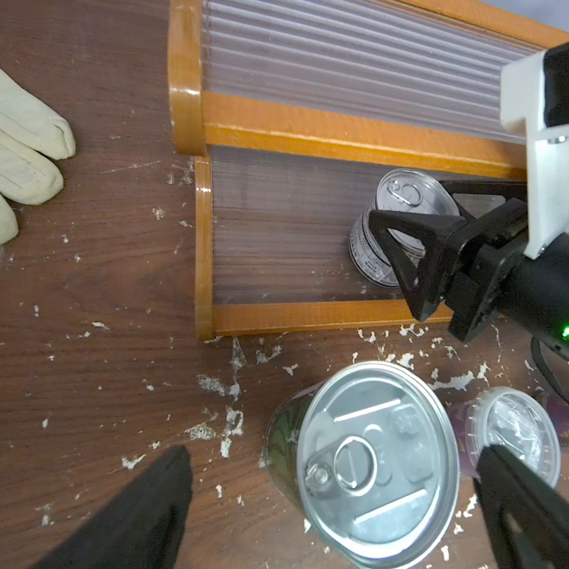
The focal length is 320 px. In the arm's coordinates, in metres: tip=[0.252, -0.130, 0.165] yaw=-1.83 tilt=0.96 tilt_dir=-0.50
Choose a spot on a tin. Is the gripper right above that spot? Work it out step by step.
Tin: at (360, 445)
Going straight down, the gripper lands at: (302, 457)
Offset right in the picture ≈ 0.026 m
Offset up in the picture ≈ 0.004 m
Picture right, in the arm's axes = (cos(yaw), sin(yaw)) = (cos(-1.83), sin(-1.83)) = (-0.256, -0.967)
Picture up, in the arm's axes = (-sin(yaw), cos(yaw)) = (0.967, -0.256)
Move = offset right × picture right + offset up × picture up = 0.026 × (-0.256, -0.967) + 0.004 × (0.967, -0.256) = (-0.003, -0.026) m
New position = tip + move = (0.252, -0.130) + (-0.003, -0.026) = (0.249, -0.156) m
Length of the move = √((-0.003)² + (-0.026)²) = 0.026 m
Lined up (within 0.02 m)? 0.026 ≥ 0.02, so no
